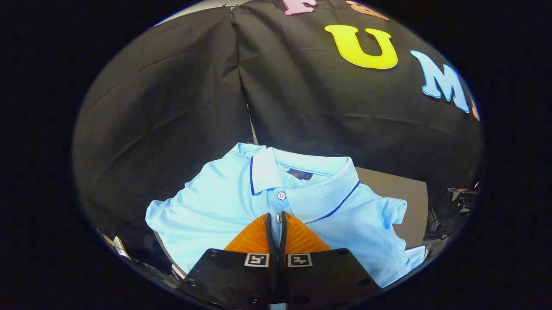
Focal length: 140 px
distance camera the spot at pixel (364, 152)
In centimetres, please. Answer in a sentence.
The spot at pixel (364, 152) sits 63.6 cm from the camera.
Say which is more distant from the camera: the spot at pixel (292, 247) or the light blue polo shirt at (224, 202). Answer in a sentence.
Of the spot at pixel (292, 247) and the light blue polo shirt at (224, 202), the one sitting further away is the light blue polo shirt at (224, 202).
What distance separates the spot at pixel (365, 123) from the camera in centimetres? Answer in a sentence.
The spot at pixel (365, 123) appears at a camera distance of 54.9 cm.
The spot at pixel (231, 66) and the light blue polo shirt at (224, 202): distance in centimetres? Answer in a sentence.
The 3D distance between the spot at pixel (231, 66) and the light blue polo shirt at (224, 202) comes to 71.6 cm.
Order the spot at pixel (231, 66) and the spot at pixel (168, 105) by distance to the camera: which is closest? Answer in a sentence.
Between the spot at pixel (231, 66) and the spot at pixel (168, 105), the one that comes first in depth is the spot at pixel (168, 105).
Need the closer of the spot at pixel (271, 178) and the spot at pixel (300, 124) to the camera. Answer in a sentence.
In the depth comparison of the spot at pixel (271, 178) and the spot at pixel (300, 124), the closer one is the spot at pixel (271, 178).
